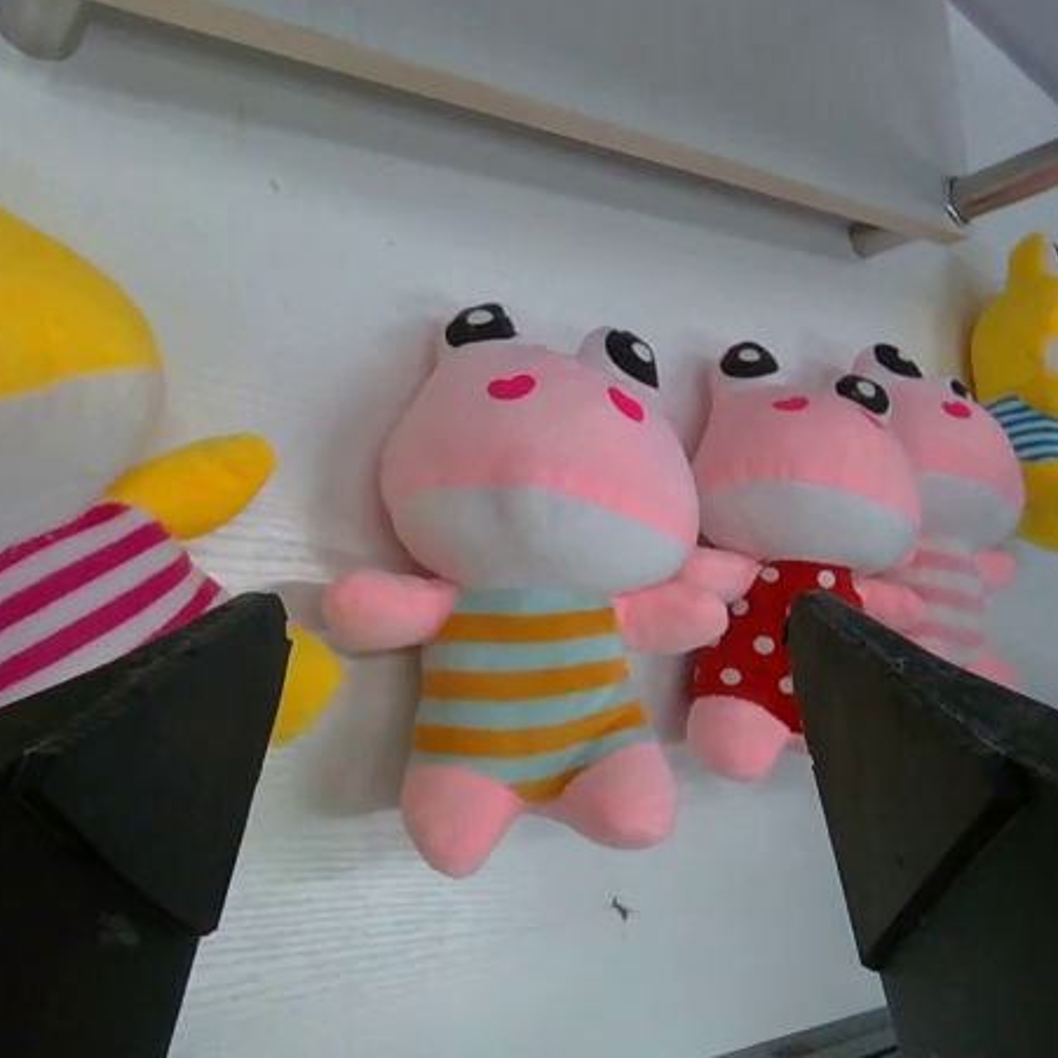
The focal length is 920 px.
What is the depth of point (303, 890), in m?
0.308
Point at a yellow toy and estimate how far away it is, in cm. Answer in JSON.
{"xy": [1047, 336], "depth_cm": 57.6}
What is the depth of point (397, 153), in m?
0.366
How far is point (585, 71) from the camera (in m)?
0.346
